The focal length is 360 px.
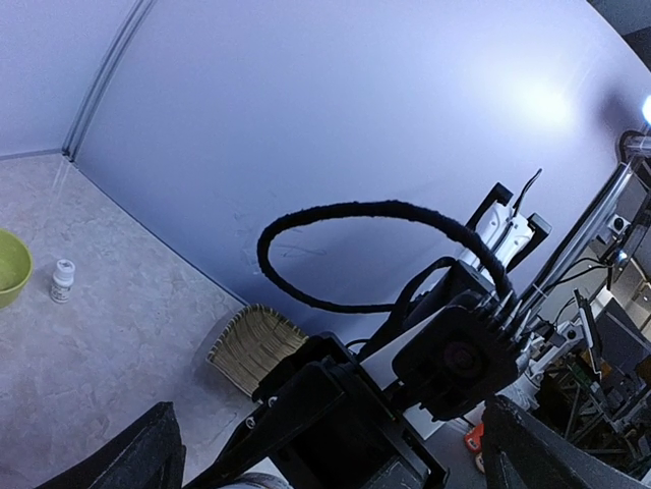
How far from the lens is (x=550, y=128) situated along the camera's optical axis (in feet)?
1.906

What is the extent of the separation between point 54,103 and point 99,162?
18.4 centimetres

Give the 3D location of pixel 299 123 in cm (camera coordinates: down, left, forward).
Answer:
(-22.3, 5.0, 63.7)

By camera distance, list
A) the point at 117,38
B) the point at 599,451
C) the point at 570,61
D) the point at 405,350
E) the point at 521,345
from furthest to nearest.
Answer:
the point at 599,451 > the point at 117,38 > the point at 570,61 > the point at 405,350 > the point at 521,345

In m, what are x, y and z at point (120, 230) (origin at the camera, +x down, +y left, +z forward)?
(-0.026, 0.370, 0.574)

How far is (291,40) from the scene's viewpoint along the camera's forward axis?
594 mm

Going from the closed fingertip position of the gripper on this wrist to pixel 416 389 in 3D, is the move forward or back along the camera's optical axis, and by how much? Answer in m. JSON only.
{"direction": "forward", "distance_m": 0.034}

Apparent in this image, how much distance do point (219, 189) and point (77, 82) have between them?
40.4cm

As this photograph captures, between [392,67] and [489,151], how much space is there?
0.778ft

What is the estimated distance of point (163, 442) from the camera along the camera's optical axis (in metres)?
0.082

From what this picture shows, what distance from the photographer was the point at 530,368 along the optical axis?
116.6cm

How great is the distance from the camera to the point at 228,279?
2.416 feet

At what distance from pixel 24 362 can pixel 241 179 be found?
0.501 meters

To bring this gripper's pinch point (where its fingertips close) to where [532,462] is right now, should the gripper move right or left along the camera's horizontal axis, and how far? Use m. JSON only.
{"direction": "right", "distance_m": 0.047}

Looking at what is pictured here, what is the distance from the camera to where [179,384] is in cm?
40.6

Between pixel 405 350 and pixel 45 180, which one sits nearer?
pixel 405 350

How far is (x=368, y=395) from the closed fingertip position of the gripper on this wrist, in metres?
0.063

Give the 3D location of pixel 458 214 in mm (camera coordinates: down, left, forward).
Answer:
(-58, -249, 649)

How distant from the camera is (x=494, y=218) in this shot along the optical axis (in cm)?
37.1

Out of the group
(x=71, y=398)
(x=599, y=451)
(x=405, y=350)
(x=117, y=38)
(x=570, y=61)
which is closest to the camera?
(x=405, y=350)

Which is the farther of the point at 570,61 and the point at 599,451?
the point at 599,451

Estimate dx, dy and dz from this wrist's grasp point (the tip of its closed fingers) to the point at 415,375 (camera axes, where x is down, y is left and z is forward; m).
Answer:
(-0.002, -0.032, 0.033)

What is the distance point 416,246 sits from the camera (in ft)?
2.209

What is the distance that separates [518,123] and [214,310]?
0.647 meters

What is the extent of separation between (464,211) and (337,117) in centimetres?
29.5

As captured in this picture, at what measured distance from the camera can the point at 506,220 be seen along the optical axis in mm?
368

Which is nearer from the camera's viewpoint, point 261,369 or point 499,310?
point 499,310
